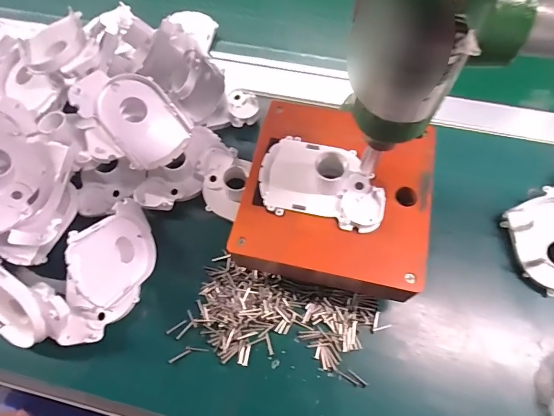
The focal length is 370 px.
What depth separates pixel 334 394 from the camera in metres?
0.308

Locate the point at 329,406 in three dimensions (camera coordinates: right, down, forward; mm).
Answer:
(44, 163, 305)

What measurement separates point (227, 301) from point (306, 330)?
75mm

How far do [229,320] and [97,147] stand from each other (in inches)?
7.72

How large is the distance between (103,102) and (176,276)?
17.0 cm

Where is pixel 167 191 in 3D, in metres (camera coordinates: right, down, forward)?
(-0.111, -0.017, 0.376)

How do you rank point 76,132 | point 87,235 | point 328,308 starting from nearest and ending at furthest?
point 87,235, point 328,308, point 76,132

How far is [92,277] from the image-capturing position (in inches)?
11.29

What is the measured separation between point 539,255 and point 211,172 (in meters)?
0.313

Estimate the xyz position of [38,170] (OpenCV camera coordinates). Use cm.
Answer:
(-21.5, -3.4, 33.3)

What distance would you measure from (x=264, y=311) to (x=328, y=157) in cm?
14.8

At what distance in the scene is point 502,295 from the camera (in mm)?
341

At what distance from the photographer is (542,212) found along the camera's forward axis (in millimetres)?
336

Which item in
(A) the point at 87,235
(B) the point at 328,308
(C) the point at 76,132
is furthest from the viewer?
(C) the point at 76,132

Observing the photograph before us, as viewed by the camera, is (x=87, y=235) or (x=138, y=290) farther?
(x=138, y=290)

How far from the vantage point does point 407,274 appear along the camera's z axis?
27.9 cm

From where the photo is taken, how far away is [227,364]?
0.319 m

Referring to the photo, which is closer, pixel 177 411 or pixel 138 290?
pixel 177 411

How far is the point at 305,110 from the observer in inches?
13.22

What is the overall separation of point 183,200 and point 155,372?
0.159 meters

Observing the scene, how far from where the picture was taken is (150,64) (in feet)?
1.156

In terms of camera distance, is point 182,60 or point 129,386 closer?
point 129,386

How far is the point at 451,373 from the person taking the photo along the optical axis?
1.018ft
